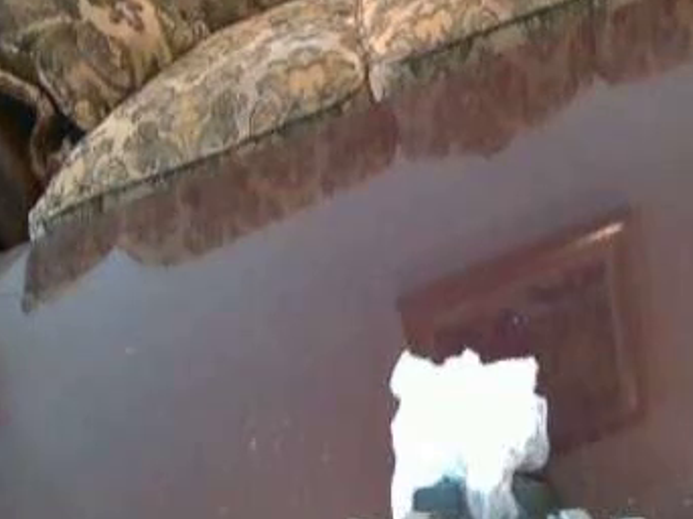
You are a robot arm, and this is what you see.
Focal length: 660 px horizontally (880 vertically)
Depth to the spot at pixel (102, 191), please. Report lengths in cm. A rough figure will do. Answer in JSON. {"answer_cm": 100}
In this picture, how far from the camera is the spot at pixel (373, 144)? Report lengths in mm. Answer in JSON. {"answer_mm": 528}
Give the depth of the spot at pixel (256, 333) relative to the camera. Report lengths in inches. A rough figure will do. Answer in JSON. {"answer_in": 15}
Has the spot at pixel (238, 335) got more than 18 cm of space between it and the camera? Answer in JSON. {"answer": true}
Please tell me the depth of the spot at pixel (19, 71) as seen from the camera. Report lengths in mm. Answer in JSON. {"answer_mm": 1110}
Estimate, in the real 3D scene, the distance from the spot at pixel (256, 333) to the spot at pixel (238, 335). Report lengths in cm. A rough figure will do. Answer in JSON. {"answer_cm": 1}
